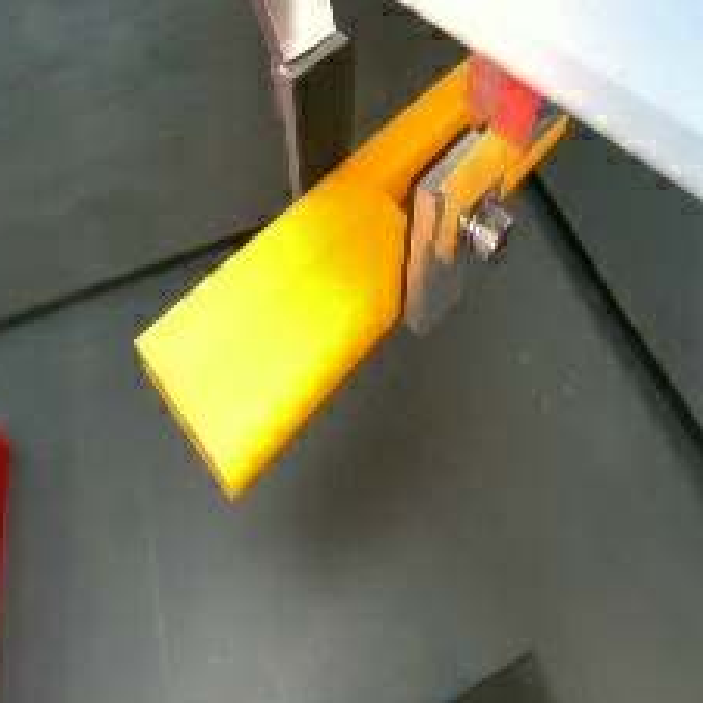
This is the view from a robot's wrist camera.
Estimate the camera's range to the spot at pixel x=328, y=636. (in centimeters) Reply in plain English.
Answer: Along the camera's viewing axis, the spot at pixel x=328, y=636 is 20.2 cm out.
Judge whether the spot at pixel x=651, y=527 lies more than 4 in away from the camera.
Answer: Yes.
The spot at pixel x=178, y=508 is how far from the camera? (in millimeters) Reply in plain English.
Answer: The spot at pixel x=178, y=508 lies at roughly 225 mm from the camera.
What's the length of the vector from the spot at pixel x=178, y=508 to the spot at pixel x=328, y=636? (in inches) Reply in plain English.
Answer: The spot at pixel x=178, y=508 and the spot at pixel x=328, y=636 are 3.2 in apart.
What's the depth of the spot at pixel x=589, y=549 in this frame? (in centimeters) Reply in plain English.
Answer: The spot at pixel x=589, y=549 lies at roughly 21.4 cm from the camera.
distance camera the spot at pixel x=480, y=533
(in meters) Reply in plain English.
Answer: Seen from the camera, the spot at pixel x=480, y=533 lies at a depth of 0.217 m.
